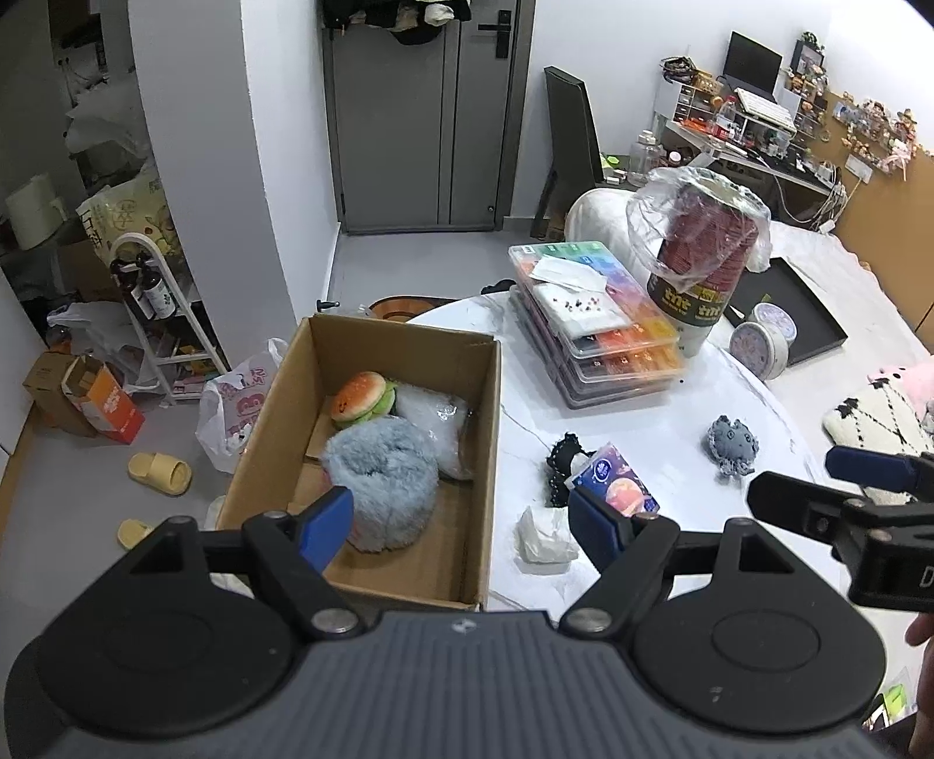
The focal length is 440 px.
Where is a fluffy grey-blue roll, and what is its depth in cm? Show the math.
Pixel: (384, 459)
Endpoints: (366, 421), (407, 544)
Size in the image = sqrt((407 - 366)**2 + (544 - 421)**2) = 130 px
Physical size ~ 9.2 cm
Distance = focal length * physical size / size in the image = 440 * 9.2 / 130 = 31.1 cm
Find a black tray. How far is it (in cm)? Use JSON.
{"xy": [818, 330], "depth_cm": 91.7}
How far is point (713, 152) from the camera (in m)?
1.24
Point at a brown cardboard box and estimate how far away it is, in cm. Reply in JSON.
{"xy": [442, 570], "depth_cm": 30.2}
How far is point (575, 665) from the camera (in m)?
0.05
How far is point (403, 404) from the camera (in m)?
0.36
